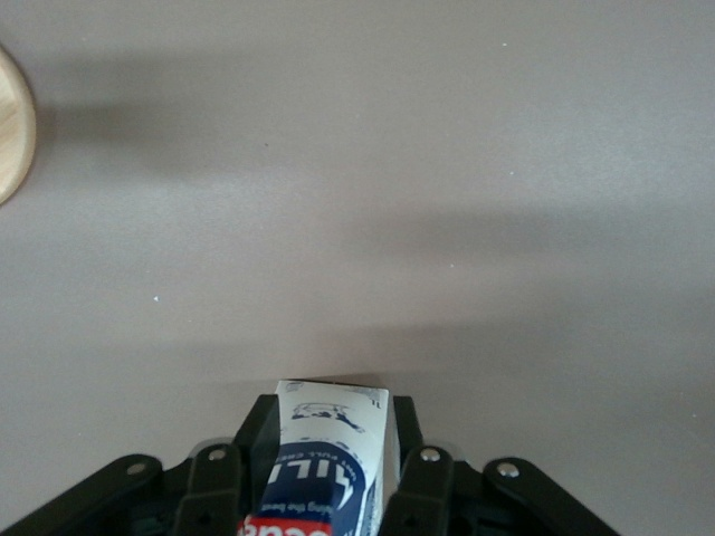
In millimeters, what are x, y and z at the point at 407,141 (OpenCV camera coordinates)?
(29, -84, 276)

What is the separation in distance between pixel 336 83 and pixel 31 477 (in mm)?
346

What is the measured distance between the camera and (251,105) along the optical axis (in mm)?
271

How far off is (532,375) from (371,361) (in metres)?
0.11

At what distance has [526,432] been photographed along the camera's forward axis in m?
0.31

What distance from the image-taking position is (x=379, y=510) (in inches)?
8.96

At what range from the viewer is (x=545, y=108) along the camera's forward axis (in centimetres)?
27.5

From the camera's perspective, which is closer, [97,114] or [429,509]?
[429,509]

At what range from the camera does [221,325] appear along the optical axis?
11.50 inches

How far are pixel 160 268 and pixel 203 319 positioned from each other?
0.145ft

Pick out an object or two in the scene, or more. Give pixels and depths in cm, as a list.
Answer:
- milk [329,448]: 18.9 cm

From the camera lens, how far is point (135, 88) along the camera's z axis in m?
0.27

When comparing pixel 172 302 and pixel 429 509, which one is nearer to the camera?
pixel 429 509

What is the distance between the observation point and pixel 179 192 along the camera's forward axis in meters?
0.28

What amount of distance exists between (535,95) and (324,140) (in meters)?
0.14

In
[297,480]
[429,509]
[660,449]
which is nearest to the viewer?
[429,509]

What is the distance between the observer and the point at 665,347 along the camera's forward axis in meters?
0.30

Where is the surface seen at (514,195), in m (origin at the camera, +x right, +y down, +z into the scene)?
(0.100, -0.050, 0.283)
